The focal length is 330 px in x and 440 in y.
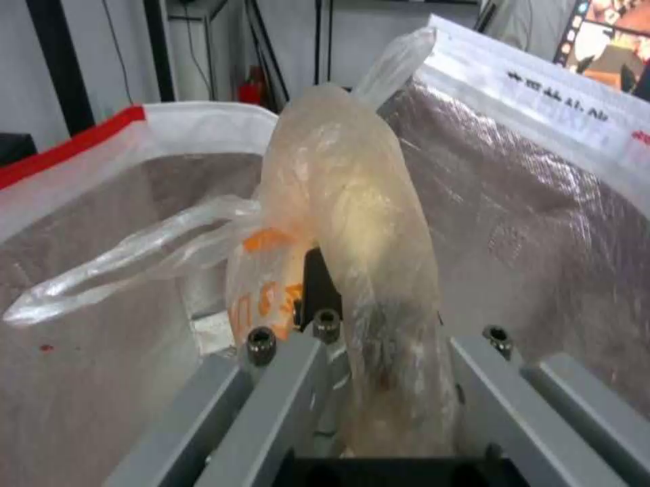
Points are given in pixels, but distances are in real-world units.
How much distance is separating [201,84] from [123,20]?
66.2cm

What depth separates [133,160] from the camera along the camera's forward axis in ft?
0.708

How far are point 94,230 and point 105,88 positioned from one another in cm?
93.5

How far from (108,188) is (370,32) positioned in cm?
294.4

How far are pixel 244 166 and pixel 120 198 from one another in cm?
8.8

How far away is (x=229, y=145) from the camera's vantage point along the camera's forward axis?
0.828 feet

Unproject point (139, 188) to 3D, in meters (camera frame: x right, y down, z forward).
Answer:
(-0.129, -0.030, 0.225)

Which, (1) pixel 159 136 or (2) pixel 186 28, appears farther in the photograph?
(2) pixel 186 28

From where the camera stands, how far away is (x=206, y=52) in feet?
5.357

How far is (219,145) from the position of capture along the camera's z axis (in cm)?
24.9

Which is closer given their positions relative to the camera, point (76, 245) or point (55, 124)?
point (76, 245)

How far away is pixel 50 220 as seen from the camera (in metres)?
0.189

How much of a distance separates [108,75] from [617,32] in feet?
4.841

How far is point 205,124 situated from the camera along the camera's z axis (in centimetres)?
24.3

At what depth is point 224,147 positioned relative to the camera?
0.825 ft

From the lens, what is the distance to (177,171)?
0.787 ft

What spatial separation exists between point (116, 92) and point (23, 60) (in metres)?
0.321

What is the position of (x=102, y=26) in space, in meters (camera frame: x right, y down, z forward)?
(-0.626, -0.463, 0.911)

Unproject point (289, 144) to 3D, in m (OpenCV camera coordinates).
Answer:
(-0.016, -0.032, 0.139)

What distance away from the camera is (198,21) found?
1558 millimetres

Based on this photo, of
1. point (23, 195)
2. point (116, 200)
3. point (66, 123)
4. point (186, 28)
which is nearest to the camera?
point (23, 195)

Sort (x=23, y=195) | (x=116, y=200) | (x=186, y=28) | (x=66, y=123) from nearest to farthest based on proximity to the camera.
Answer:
(x=23, y=195)
(x=116, y=200)
(x=66, y=123)
(x=186, y=28)

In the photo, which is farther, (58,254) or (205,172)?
(205,172)
